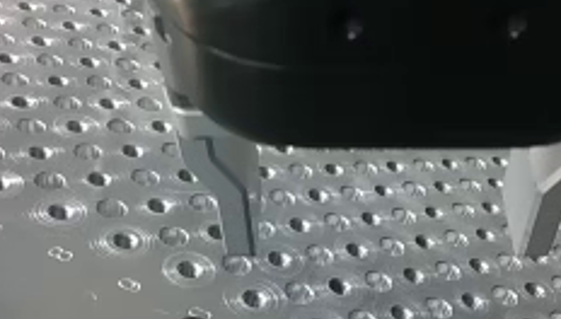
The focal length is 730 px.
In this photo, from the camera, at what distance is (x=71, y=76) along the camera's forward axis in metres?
0.27

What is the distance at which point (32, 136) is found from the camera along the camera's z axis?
0.24 metres

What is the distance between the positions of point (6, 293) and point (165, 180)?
0.223ft

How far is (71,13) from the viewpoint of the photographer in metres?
0.31

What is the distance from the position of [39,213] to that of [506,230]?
16.0cm

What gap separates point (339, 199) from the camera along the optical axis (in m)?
0.25

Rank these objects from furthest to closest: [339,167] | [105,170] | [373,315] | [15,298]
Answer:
[339,167]
[105,170]
[373,315]
[15,298]

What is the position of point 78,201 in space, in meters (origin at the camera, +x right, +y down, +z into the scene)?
(-0.058, 0.012, 0.217)

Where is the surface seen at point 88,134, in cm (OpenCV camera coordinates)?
(-6.2, -0.8, 24.6)

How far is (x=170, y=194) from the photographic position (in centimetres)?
23.2

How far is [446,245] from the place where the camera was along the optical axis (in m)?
0.25

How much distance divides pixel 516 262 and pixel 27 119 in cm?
17.0

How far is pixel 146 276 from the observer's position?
0.20 meters

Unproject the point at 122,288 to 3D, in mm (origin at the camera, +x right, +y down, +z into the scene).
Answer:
(-41, 34, 193)

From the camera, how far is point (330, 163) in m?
0.27

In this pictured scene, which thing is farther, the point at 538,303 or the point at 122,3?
the point at 122,3

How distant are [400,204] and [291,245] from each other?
5.5 centimetres

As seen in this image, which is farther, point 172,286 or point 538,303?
point 538,303

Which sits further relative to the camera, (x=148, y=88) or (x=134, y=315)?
(x=148, y=88)

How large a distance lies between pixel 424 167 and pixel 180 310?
131 millimetres

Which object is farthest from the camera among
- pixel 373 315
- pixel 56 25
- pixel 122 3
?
pixel 122 3

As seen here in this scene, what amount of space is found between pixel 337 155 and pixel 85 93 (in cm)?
9.3

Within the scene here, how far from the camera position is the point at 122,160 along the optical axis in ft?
0.79
